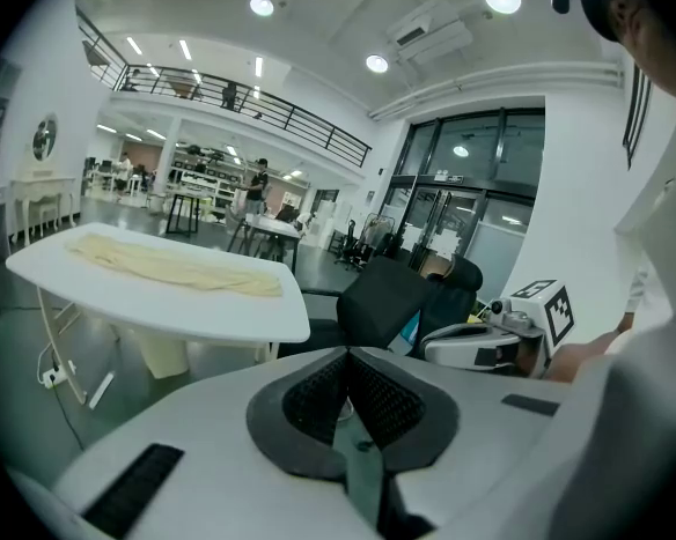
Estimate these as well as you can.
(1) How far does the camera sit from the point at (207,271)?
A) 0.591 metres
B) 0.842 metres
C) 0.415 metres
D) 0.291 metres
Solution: A)
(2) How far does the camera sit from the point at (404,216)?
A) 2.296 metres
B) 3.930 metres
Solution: B)
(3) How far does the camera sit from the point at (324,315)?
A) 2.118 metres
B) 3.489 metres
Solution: A)
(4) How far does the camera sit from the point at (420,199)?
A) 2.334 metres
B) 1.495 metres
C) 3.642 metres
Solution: C)
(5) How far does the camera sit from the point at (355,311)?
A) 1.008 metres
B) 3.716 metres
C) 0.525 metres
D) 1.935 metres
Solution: A)
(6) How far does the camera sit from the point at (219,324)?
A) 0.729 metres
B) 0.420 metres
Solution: B)
